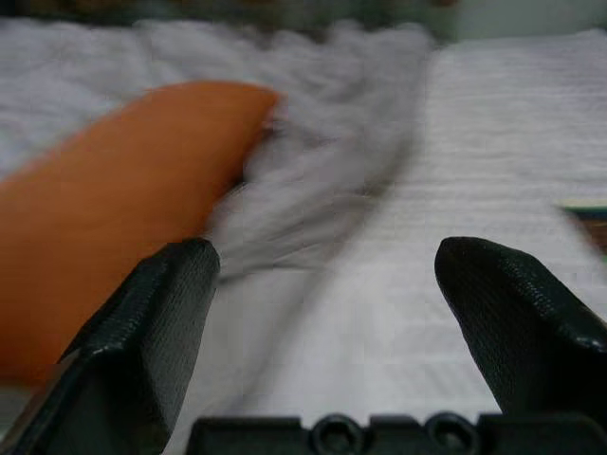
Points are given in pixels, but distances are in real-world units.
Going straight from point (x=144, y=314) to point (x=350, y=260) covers 351 millimeters.
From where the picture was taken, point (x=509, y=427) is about 49 millimeters away.
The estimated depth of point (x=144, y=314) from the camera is 63 millimeters.
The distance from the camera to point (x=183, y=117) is 407 millimeters.
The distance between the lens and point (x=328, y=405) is 299 millimeters.
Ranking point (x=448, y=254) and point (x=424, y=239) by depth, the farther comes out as point (x=424, y=239).
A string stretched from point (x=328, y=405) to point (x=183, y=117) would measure 314 millimeters.
